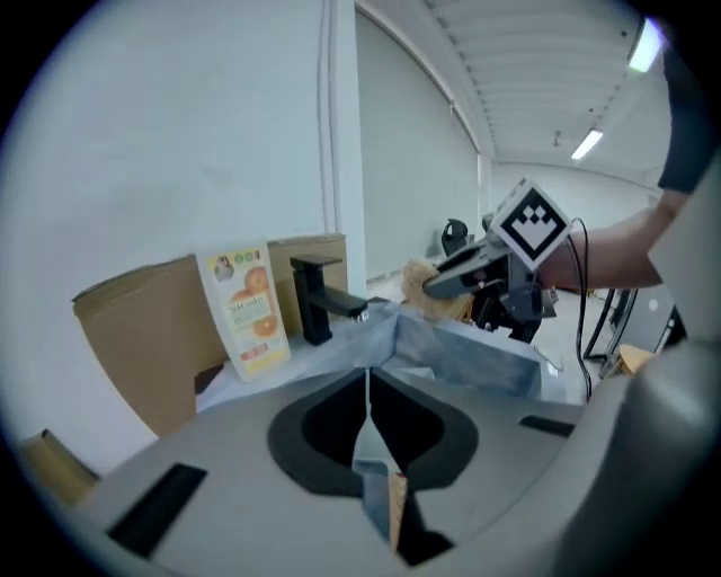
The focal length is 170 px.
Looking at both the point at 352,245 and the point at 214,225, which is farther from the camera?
the point at 352,245

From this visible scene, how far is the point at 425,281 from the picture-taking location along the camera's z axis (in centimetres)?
24.1

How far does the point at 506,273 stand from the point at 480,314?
115.6cm

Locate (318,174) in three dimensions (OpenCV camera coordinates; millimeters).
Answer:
(-115, -286, 382)

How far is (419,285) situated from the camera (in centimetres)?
24.4

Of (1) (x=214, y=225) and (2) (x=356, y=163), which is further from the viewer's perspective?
(2) (x=356, y=163)

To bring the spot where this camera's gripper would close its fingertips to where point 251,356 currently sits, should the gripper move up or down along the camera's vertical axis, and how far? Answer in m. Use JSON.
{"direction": "down", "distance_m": 0.055}

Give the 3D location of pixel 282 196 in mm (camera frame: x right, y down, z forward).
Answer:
(-182, -201, 336)

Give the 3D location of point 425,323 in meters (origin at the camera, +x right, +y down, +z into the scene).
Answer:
(0.150, 0.092, 0.391)

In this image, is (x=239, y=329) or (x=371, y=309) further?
(x=371, y=309)

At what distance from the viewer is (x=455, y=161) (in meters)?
1.627

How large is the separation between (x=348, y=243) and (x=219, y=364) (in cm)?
42.2

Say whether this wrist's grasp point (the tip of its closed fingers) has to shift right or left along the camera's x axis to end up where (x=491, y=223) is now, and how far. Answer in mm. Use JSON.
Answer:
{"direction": "right", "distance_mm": 124}

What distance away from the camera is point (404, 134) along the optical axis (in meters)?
0.886

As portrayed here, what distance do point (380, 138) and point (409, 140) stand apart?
345mm

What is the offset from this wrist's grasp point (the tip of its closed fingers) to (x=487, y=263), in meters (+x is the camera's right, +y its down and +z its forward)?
(0.131, -0.079, 0.055)

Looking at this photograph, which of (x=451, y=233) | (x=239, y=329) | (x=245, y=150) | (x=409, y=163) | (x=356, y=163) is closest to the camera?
(x=239, y=329)

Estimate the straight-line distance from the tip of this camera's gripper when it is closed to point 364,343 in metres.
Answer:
0.262

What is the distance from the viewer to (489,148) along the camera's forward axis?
2.493 m

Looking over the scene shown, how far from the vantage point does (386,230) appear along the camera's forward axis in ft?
3.109

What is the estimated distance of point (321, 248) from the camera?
398 millimetres

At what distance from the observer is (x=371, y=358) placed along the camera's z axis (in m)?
0.394

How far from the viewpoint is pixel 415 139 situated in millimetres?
973

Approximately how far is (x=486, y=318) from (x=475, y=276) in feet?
3.858

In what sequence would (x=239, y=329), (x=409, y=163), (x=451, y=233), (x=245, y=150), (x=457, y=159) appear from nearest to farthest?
(x=239, y=329), (x=245, y=150), (x=409, y=163), (x=451, y=233), (x=457, y=159)

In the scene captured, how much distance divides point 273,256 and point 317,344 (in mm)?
200
